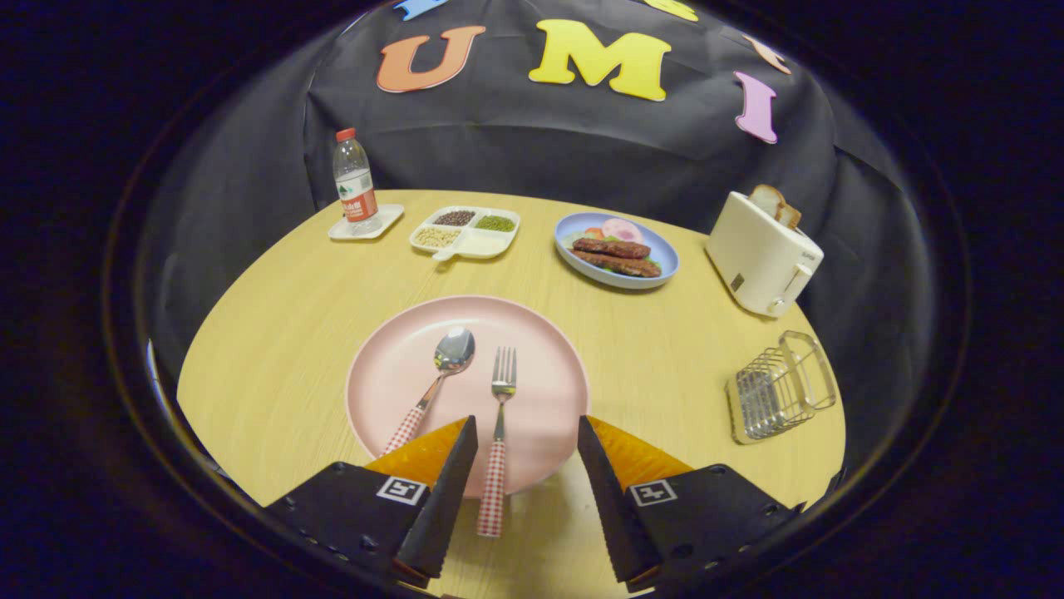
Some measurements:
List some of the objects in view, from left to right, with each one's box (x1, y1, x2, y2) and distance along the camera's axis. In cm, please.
white divided dish: [328, 204, 404, 240], 42.5 cm
plastic water bottle: [332, 128, 382, 235], 29.8 cm
pink plate: [345, 295, 590, 498], 21.3 cm
silver spoon: [383, 327, 475, 454], 23.1 cm
white divided dish: [409, 205, 520, 261], 37.2 cm
blue plate: [554, 212, 679, 290], 41.7 cm
grilled sausage: [573, 250, 662, 278], 33.6 cm
grilled sausage: [574, 238, 651, 259], 35.6 cm

